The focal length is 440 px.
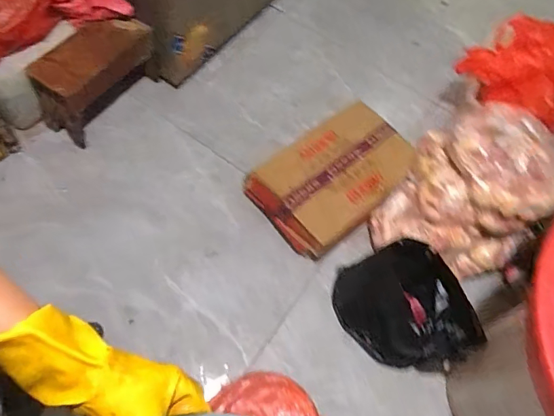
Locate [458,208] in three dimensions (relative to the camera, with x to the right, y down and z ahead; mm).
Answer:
(597, 1, 1451)

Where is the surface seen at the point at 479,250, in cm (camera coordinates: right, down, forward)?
(71.2, 14.9, 155.0)

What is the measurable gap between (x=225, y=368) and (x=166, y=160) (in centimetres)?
81.0

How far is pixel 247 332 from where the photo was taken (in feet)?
4.756

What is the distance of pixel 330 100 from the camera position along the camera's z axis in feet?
5.930

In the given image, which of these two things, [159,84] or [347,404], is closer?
[347,404]

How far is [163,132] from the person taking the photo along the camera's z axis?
5.847 feet

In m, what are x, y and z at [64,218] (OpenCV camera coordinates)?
(-0.758, 0.037, 1.572)

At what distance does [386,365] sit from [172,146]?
3.691ft

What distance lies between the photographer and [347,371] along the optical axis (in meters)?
1.396

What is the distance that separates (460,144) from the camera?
1.411 metres

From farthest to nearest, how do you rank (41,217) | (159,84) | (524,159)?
1. (159,84)
2. (41,217)
3. (524,159)

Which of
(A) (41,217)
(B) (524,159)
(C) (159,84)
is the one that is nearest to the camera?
(B) (524,159)

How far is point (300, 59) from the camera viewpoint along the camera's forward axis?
2.182 meters

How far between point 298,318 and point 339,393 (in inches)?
10.34

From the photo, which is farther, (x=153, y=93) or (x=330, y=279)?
(x=153, y=93)

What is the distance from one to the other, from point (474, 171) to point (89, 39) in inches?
57.41

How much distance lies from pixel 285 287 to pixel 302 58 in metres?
1.208

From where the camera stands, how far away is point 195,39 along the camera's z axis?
192.3 cm

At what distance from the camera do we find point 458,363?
4.608 feet

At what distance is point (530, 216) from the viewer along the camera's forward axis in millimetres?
1404

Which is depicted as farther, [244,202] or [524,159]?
[244,202]

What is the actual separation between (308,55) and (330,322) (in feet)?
4.384
